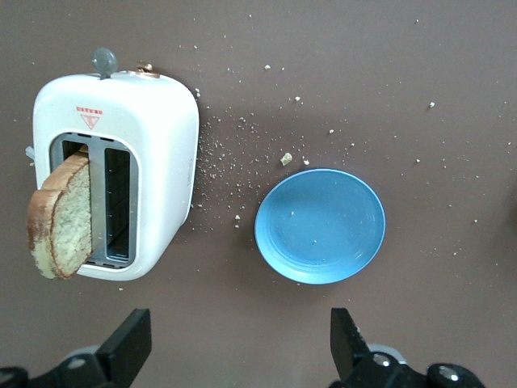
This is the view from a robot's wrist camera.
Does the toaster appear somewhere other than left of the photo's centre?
No.
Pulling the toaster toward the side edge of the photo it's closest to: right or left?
Left.
